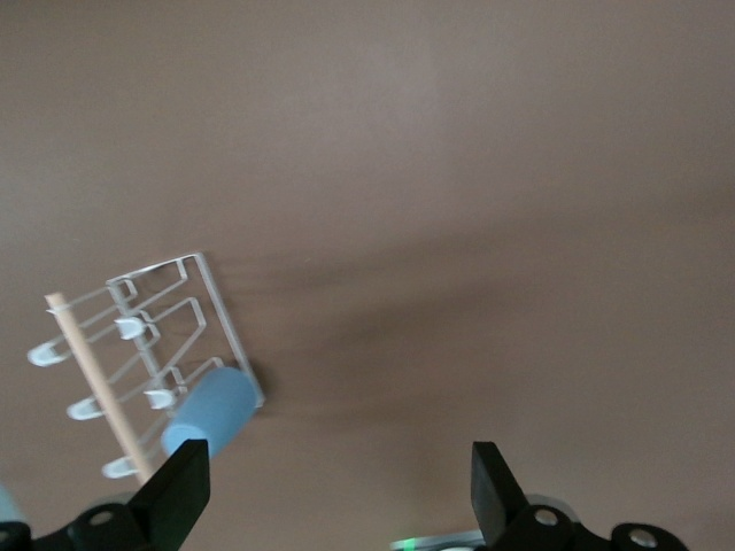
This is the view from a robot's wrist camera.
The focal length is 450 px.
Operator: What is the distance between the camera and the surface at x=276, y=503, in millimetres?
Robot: 674mm
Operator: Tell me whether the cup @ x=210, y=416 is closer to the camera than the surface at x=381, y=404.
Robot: yep
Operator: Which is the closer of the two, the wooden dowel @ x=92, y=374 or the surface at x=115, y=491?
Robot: the wooden dowel @ x=92, y=374
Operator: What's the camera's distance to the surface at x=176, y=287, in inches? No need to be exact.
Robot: 23in
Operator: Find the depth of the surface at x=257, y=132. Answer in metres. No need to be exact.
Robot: 0.52m
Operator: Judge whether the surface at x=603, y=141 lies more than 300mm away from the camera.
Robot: yep
